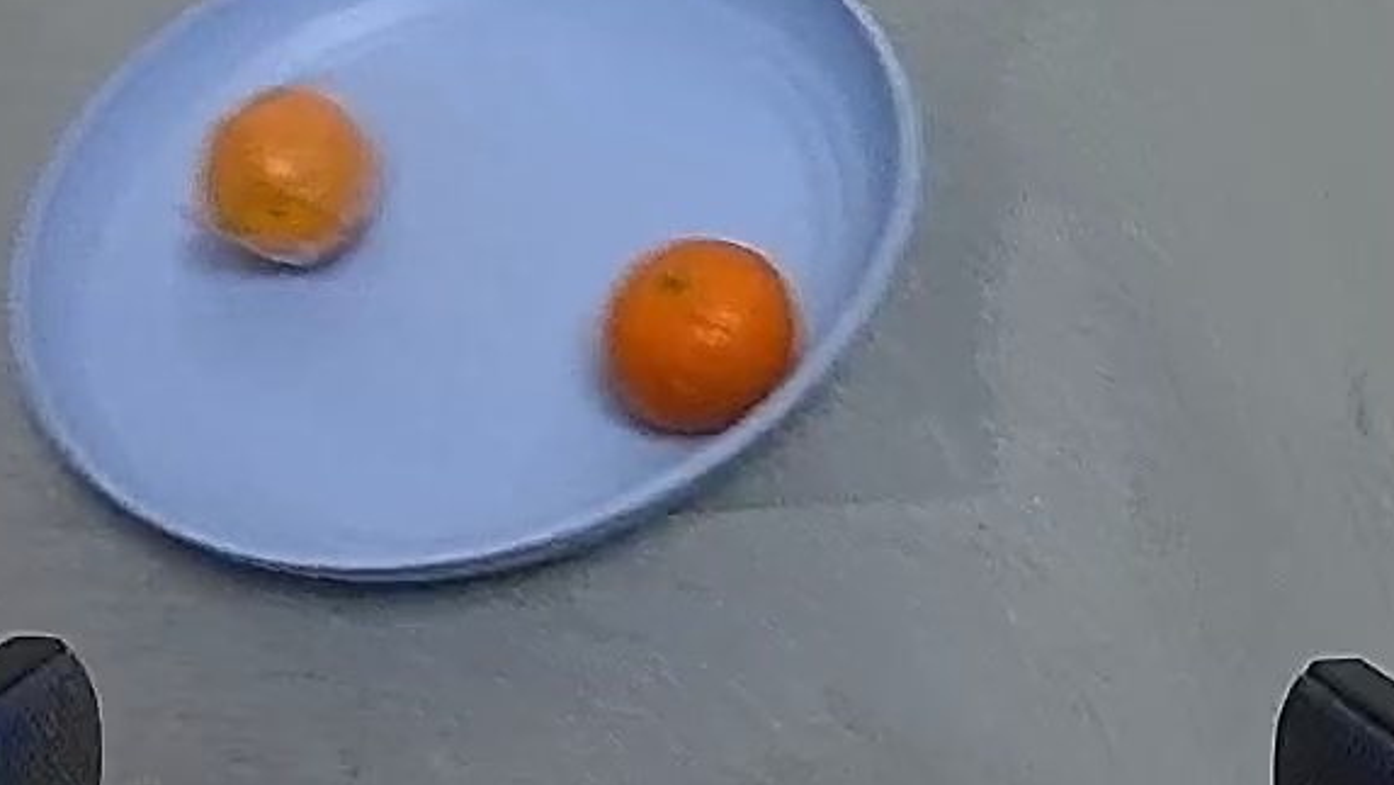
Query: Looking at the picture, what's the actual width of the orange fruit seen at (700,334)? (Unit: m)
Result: 0.038 m
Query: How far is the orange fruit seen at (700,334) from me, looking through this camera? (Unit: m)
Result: 0.349 m
